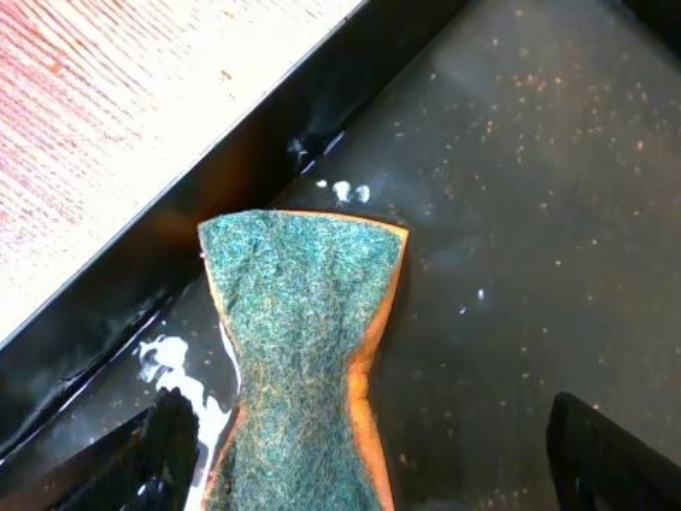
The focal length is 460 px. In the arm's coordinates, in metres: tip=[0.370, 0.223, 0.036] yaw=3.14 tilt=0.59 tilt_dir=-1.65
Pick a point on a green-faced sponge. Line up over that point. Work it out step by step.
Green-faced sponge: pixel (304, 267)
Where the gripper would land: (362, 388)
Error right in the image ≈ -0.015 m
Error up in the image ≈ 0.033 m
Image right, in the arm's axes = (cos(yaw), sin(yaw)) = (cos(3.14), sin(3.14)) = (-1.000, 0.002)
Image up, in the arm's axes = (-sin(yaw), cos(yaw)) = (-0.002, -1.000)
Move = error right · image right + error up · image up = -0.015 · (-1.000, 0.002) + 0.033 · (-0.002, -1.000) = (0.015, -0.033) m
Goal = tip + move = (0.370, 0.223) + (0.015, -0.033) = (0.385, 0.190) m
Distance to move = √(0.015² + (-0.033)²) = 0.036 m
Already lined up (within 0.02 m)? 0.036 ≥ 0.02, so no
